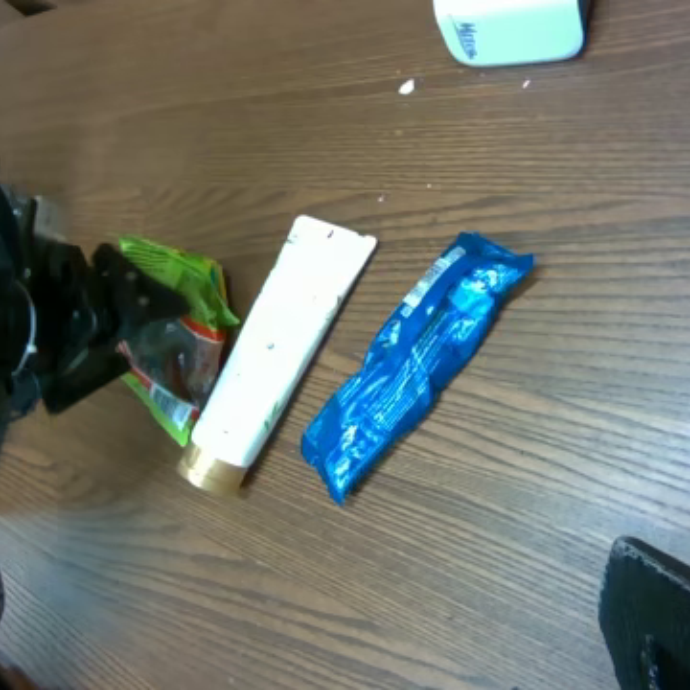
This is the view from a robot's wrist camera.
Turning the image 90 degrees clockwise, in which half would the gold cap at 207,470 land, top or bottom?
[a] bottom
[b] top
-> [b]
Turn the image a quarter turn counterclockwise. Which of the white tube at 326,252 or the gold cap at 207,470 would then be further right?
[a] the gold cap
[b] the white tube
-> [a]
Within the frame, could more equal-width items be lined up side by side to the left of the green packet at 173,353 than to its right?
[a] yes
[b] no
-> [b]
Which side of the photo is the green packet at 173,353 on, left or right?
[a] right
[b] left
-> [b]
To drag a selection box from the center of the green packet at 173,353 to the center of the gold cap at 207,470 in top-origin pixel coordinates, would the y displacement be negative or positive?
[a] negative
[b] positive
-> [b]
